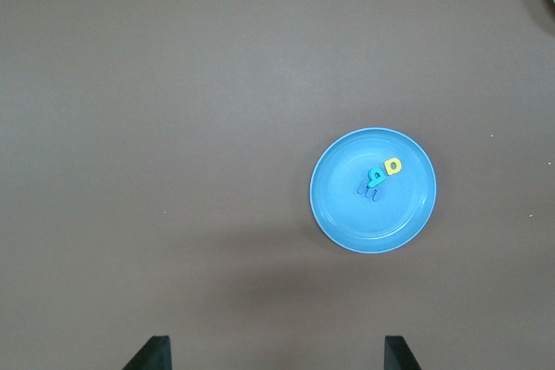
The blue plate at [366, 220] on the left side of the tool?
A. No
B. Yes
A.
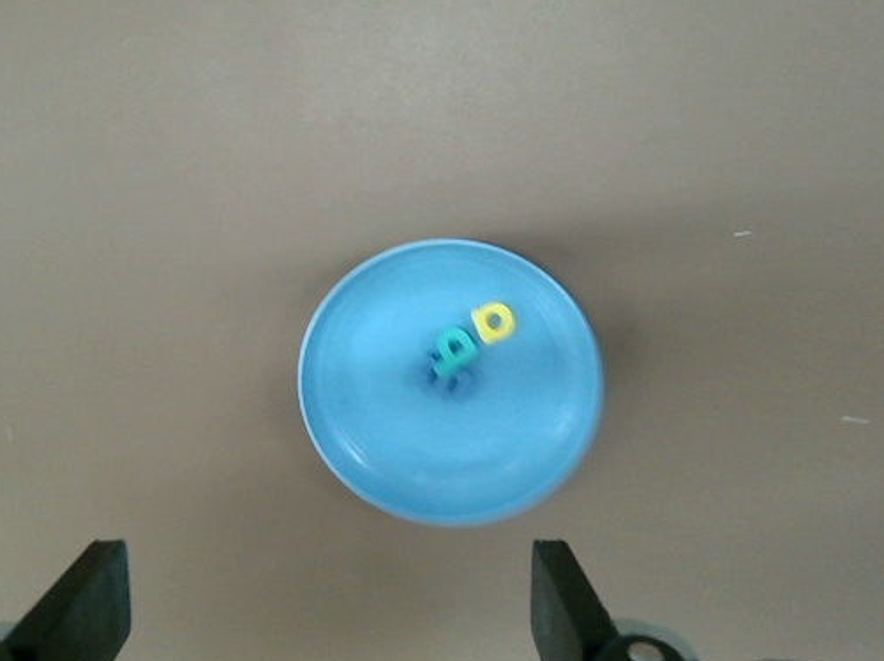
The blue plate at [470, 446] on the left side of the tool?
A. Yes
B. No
B.
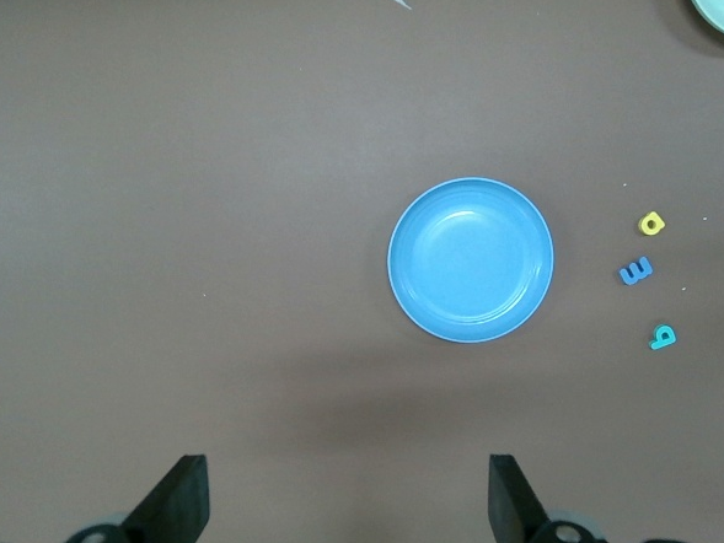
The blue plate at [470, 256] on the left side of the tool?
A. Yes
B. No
B.
